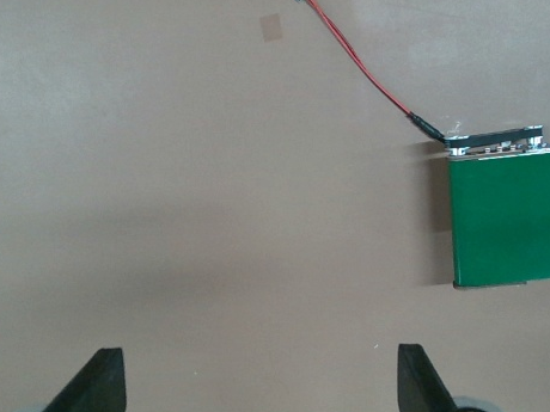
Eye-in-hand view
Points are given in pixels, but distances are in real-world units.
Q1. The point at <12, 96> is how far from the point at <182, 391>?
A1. 44.8 cm

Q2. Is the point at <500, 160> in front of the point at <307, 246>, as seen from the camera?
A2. yes

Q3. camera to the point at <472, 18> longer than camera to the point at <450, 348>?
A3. no

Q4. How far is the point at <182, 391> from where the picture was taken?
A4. 65.6 cm

